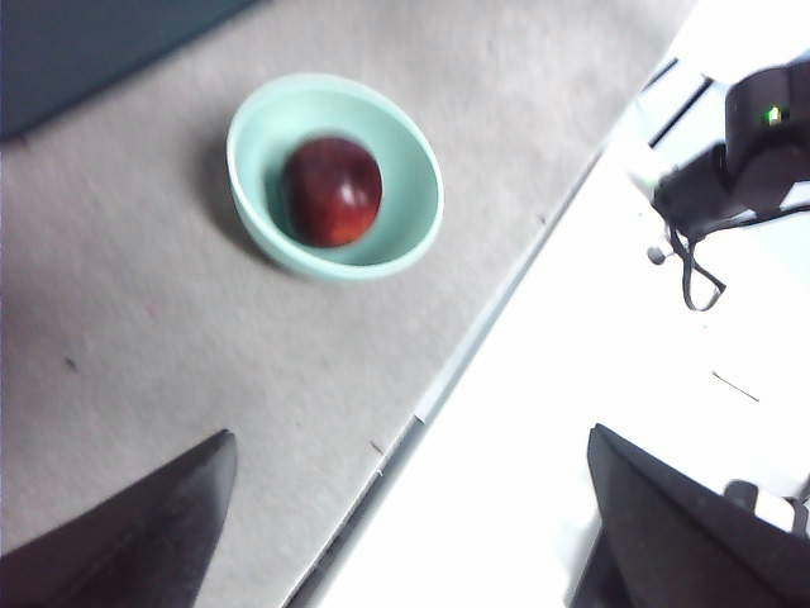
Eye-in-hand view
Q: How far do I shift left or right to line up with the teal bowl at (296, 108)?
[A] left by 0.069 metres
[B] right by 0.069 metres
A: A
Q: Compute the distance along the gripper's forward axis from the finger tips to the teal bowl at (296, 108).
[A] 0.144 metres
[B] 0.426 metres
[C] 0.732 metres
[D] 0.248 metres
A: D
Q: How far do you have to raise or lower the gripper, in its own frame, to point straight at the teal bowl at (296, 108)?
[A] down by 0.061 metres
[B] up by 0.061 metres
A: B
